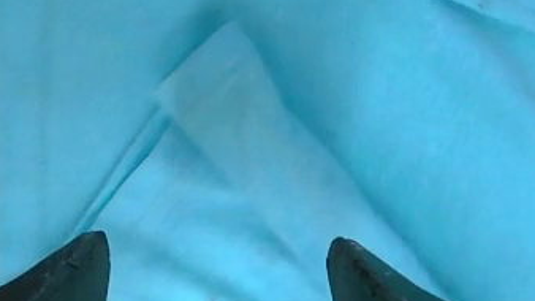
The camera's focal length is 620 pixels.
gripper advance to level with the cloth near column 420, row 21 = 3 inches
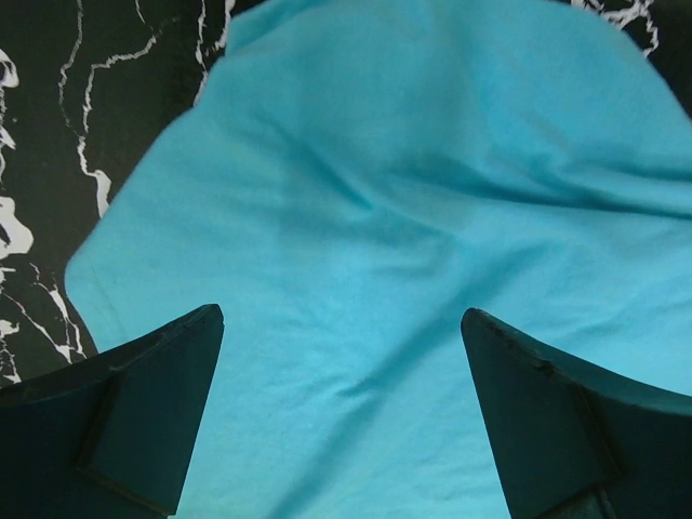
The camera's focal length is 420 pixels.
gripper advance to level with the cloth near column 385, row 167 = 3 inches
